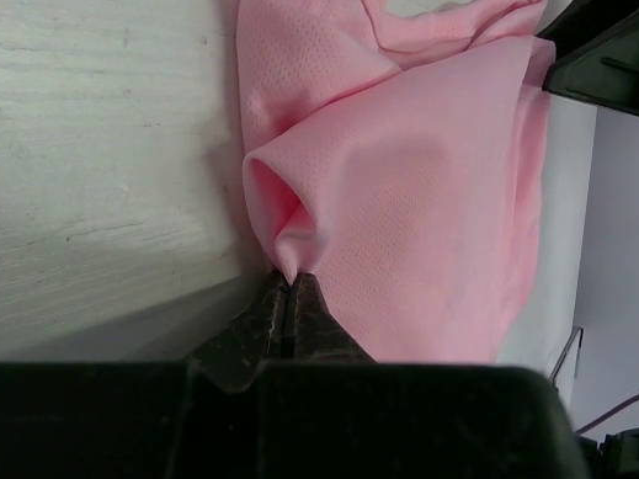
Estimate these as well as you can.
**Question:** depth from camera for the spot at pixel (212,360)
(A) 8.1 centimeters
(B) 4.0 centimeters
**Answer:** A

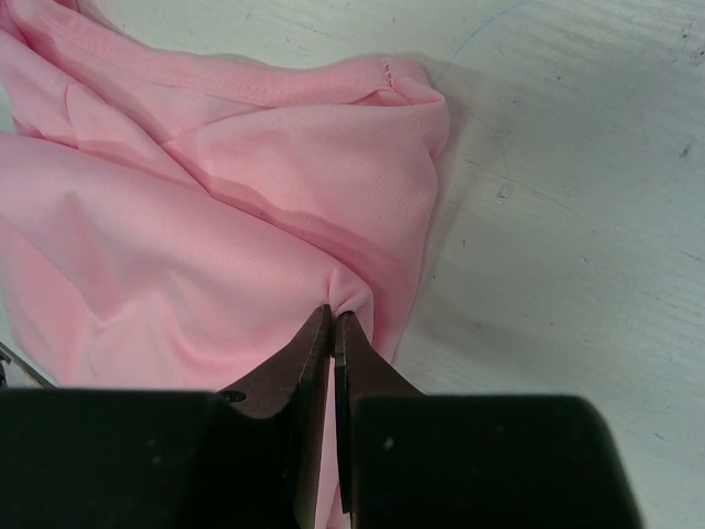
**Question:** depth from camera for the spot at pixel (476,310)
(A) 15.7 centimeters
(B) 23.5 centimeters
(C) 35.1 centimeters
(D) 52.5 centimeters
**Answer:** A

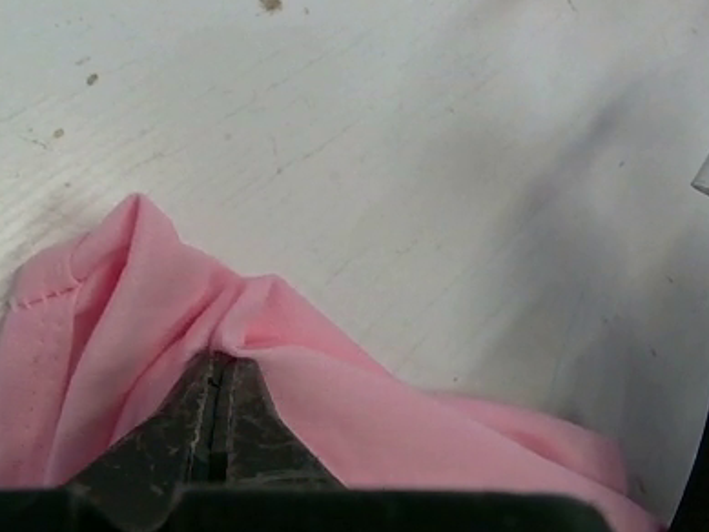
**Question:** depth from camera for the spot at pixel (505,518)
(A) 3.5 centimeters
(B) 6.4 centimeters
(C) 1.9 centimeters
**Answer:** A

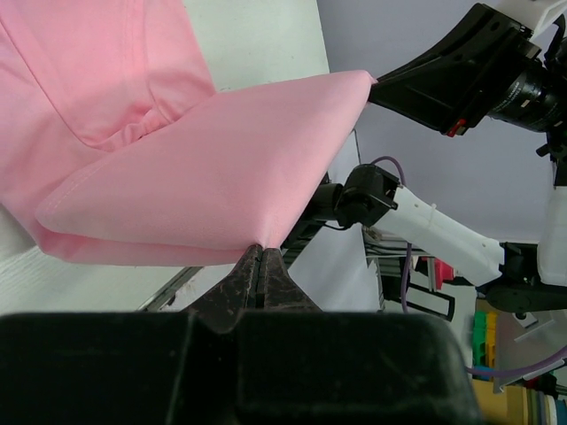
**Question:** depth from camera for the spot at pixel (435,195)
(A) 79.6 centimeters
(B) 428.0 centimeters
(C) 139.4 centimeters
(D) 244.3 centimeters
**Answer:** A

